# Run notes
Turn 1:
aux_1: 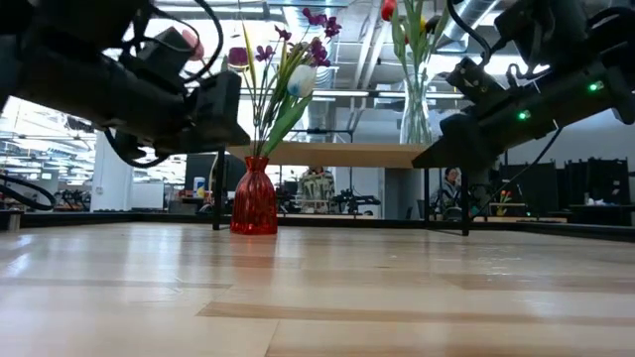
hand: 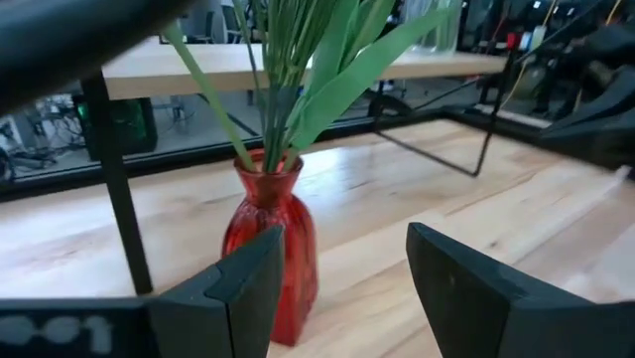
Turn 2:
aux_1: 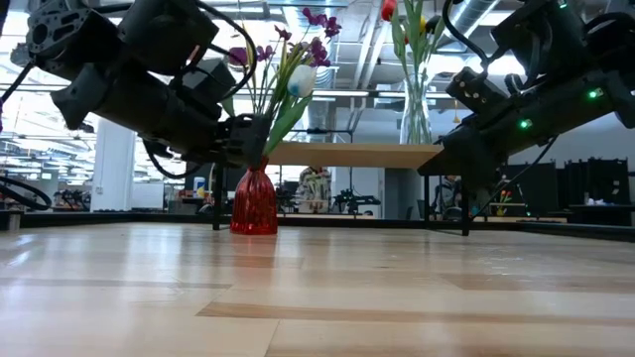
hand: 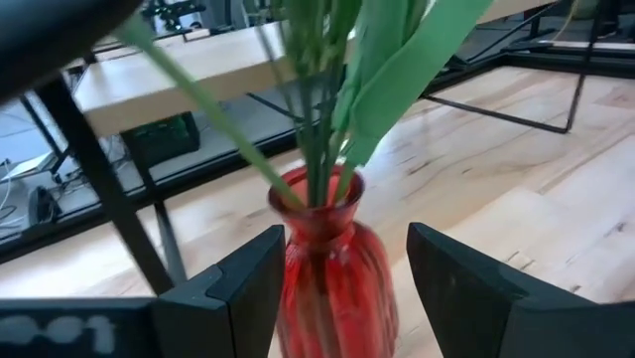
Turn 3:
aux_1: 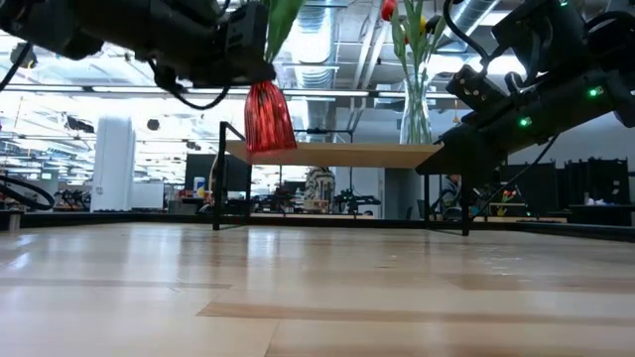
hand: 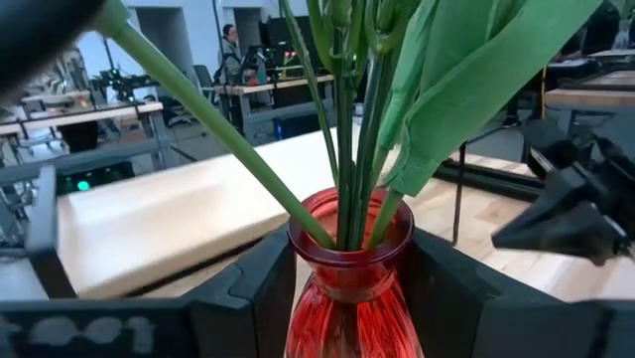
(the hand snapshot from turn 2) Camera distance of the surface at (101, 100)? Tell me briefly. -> 13.8 cm.
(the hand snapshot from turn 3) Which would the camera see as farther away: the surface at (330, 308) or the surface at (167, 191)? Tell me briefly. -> Looks like the surface at (167, 191).
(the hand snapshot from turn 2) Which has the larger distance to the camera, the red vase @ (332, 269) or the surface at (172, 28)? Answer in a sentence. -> The surface at (172, 28) is farther.
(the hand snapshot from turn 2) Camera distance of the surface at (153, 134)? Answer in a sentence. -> I'd say 252.2 cm.
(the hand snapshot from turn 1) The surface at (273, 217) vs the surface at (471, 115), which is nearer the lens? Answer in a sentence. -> The surface at (273, 217) is nearer.
